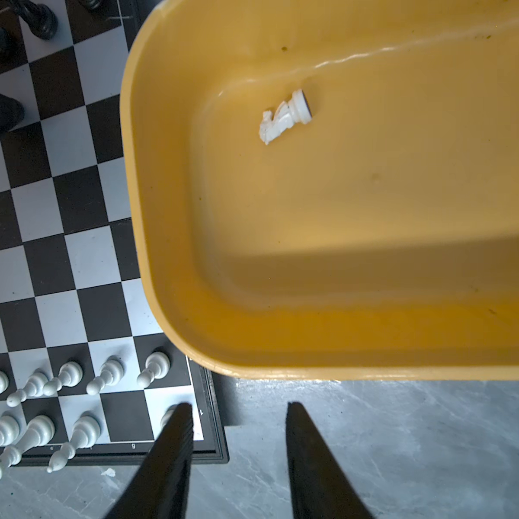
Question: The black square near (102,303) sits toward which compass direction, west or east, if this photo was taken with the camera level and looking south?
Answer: east

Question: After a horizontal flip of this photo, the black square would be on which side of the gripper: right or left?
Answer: right

